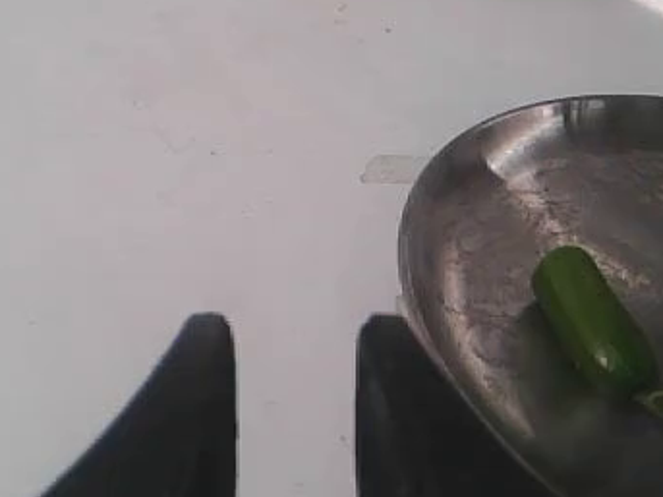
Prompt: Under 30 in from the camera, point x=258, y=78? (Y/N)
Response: Y

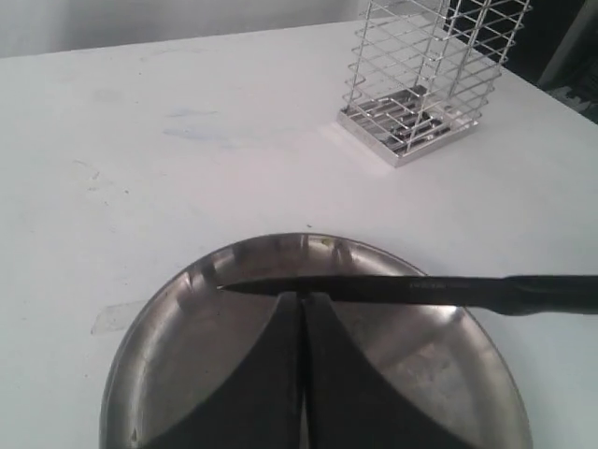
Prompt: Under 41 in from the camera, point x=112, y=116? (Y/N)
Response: Y

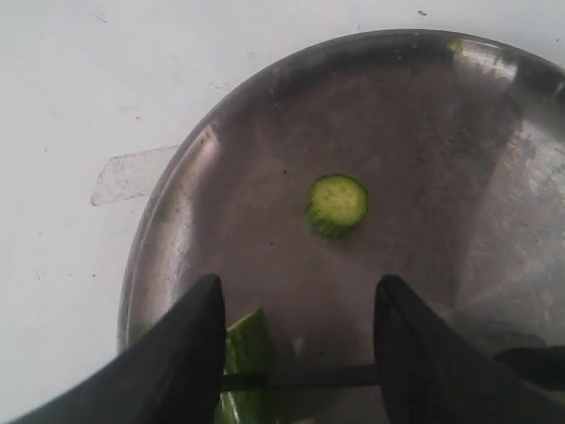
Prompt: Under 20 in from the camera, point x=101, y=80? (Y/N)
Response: Y

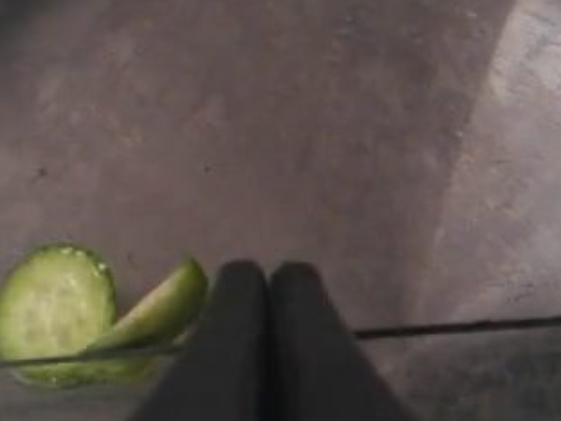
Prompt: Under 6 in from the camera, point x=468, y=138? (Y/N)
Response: N

